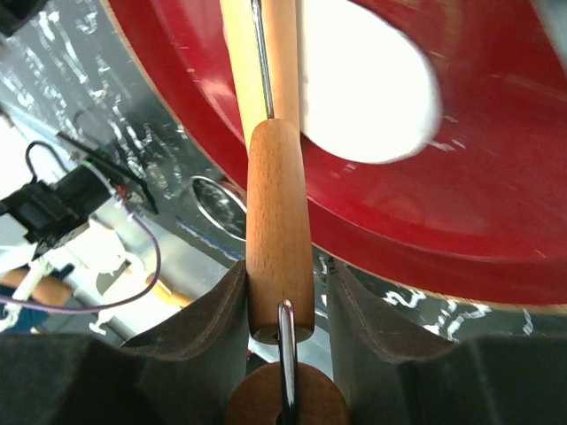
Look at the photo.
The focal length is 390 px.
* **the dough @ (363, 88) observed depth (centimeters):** 18
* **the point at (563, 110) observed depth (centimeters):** 13
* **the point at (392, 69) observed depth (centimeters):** 16
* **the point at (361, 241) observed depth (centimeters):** 25
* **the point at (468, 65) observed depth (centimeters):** 14
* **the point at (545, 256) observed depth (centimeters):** 18
